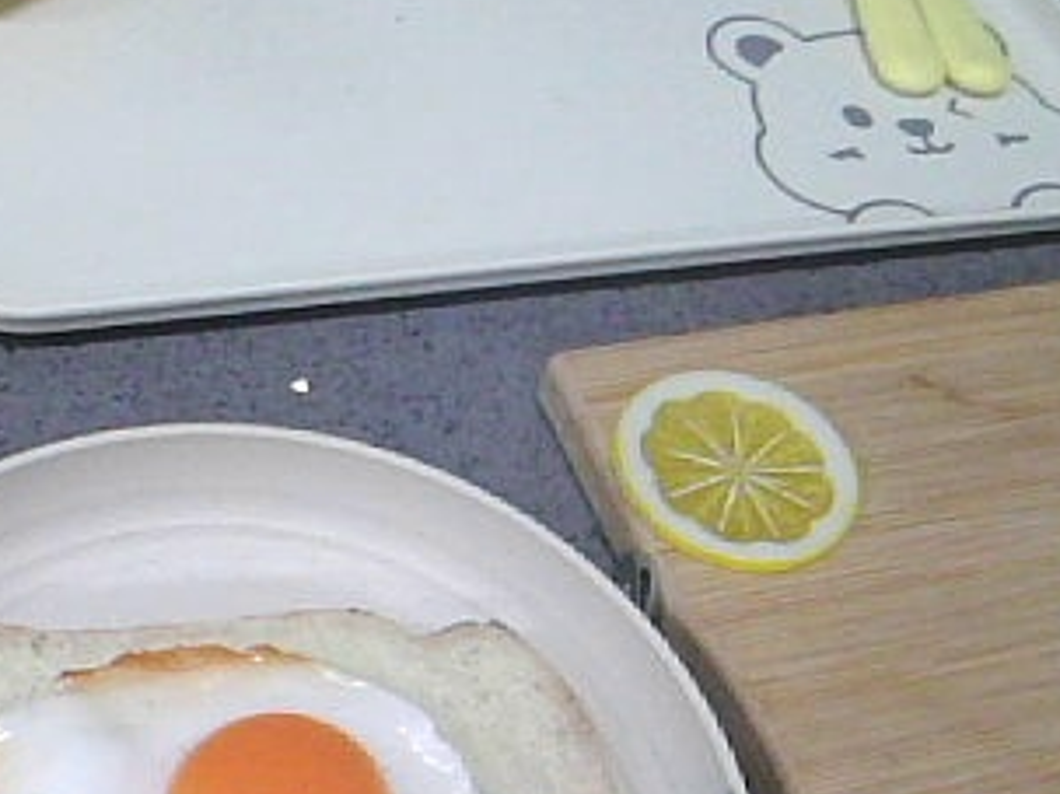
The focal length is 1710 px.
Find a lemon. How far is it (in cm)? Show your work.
Pixel: (736, 466)
Edges: (615, 430), (854, 509)
Apparent size = sqrt((854 - 615)**2 + (509 - 430)**2) = 252 px
Real size ~ 5.7 cm
Depth = focal length * real size / apparent size = 1710 * 5.7 / 252 = 38.7 cm
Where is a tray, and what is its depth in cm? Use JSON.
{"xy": [393, 36], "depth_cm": 50.6}
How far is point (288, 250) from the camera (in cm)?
44.4
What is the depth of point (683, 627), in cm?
37.2
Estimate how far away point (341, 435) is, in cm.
41.2
